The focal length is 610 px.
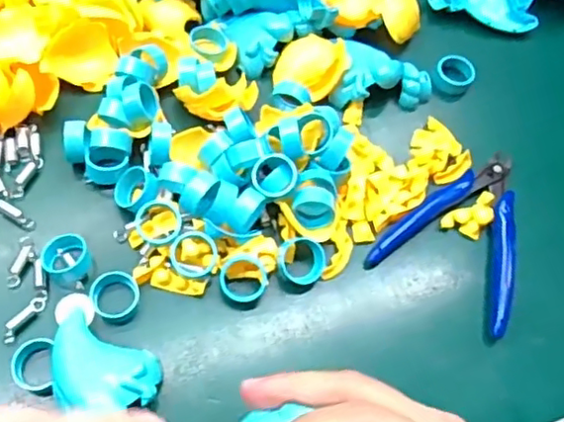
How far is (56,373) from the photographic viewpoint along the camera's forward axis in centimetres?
29.4

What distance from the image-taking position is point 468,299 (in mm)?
360

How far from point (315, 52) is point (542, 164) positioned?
0.881ft

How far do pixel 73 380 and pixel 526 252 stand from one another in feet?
1.48

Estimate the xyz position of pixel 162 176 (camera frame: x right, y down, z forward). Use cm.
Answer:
(-6.8, -2.0, 34.1)

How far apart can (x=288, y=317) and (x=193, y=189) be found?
88mm

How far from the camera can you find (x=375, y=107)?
41.5 cm

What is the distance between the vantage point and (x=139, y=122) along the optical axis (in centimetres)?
35.8

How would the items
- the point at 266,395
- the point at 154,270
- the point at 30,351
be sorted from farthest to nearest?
the point at 154,270 > the point at 30,351 > the point at 266,395

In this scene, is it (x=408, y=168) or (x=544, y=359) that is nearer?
(x=408, y=168)

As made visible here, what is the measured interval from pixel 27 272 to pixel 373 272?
0.19 metres

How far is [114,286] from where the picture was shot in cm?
33.4

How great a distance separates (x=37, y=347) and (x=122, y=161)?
0.377ft

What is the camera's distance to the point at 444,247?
373mm

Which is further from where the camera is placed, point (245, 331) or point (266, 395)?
point (245, 331)

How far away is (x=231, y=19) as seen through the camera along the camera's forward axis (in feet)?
1.35

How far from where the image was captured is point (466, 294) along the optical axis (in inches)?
14.23

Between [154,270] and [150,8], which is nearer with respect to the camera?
[154,270]

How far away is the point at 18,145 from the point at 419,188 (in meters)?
0.24

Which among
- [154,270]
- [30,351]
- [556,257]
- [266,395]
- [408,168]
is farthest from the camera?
[556,257]

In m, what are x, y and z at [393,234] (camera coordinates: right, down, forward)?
(0.063, 0.014, 0.361)

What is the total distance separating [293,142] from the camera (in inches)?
13.92

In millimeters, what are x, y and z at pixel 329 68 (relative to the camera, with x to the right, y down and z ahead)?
(30, -92, 398)
